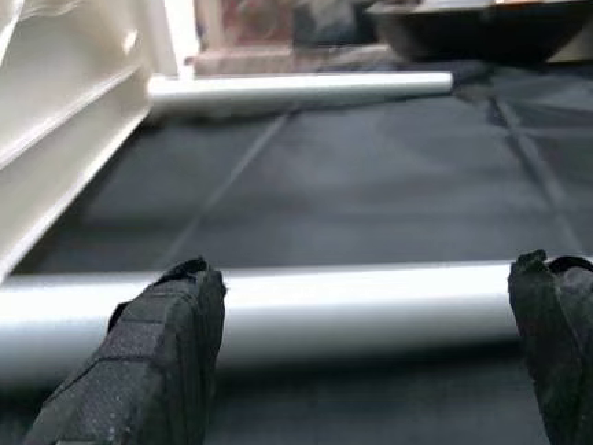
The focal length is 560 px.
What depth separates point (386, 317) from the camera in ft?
0.714

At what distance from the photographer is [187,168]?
485 millimetres

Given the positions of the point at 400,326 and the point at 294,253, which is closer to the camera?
the point at 400,326

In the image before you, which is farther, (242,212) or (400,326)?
(242,212)

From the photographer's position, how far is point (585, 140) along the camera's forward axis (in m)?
0.483

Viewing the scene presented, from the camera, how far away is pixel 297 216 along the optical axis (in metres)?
0.369

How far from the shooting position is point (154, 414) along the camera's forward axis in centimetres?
6.9

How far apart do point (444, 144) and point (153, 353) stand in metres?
0.468

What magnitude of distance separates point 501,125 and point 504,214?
23.0 centimetres

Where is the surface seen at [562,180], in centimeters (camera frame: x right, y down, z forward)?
(19.6, -3.1, 40.2)

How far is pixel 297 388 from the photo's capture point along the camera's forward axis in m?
0.209

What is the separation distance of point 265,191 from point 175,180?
0.275 ft

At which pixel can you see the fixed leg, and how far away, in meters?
[360,297], 0.221 meters

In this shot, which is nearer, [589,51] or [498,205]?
[498,205]

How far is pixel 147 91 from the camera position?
0.660 meters

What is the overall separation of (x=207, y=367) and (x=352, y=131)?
0.491m

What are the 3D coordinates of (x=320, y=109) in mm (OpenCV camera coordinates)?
(29, -135, 663)

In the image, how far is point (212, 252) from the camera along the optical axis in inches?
12.94
